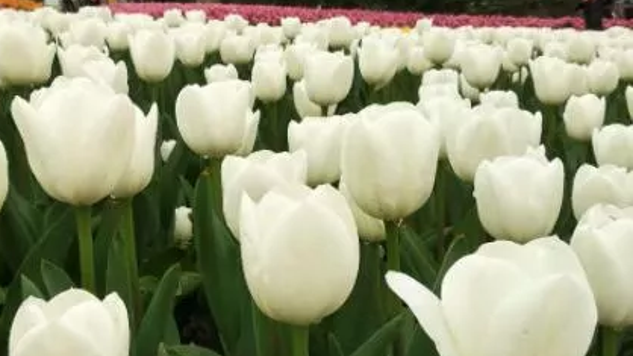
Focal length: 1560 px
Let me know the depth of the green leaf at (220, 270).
Approximately 78.9 centimeters.
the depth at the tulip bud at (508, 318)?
Approximately 72.4 centimeters.
